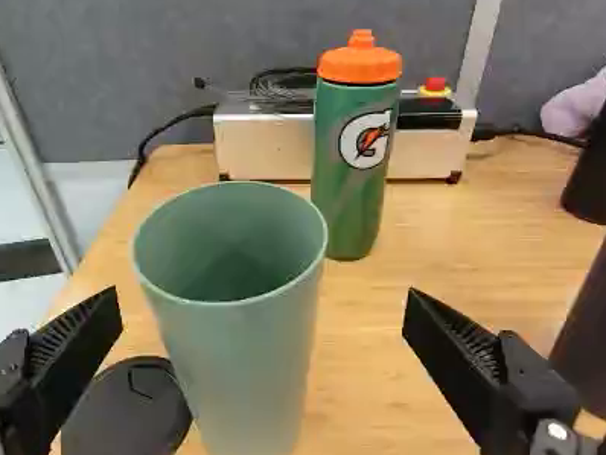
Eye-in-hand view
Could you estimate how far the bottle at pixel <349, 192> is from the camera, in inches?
Somewhere near 13.7 in.
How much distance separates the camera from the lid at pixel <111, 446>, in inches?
I'd estimate 9.2 in.
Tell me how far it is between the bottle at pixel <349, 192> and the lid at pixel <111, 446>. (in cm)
Somewhere around 27.1 cm.
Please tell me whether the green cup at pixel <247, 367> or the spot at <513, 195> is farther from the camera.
The spot at <513, 195> is the more distant one.
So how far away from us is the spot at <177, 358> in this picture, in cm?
It's roughly 16.0 cm from the lens.
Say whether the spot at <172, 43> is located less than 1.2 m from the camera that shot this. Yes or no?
yes
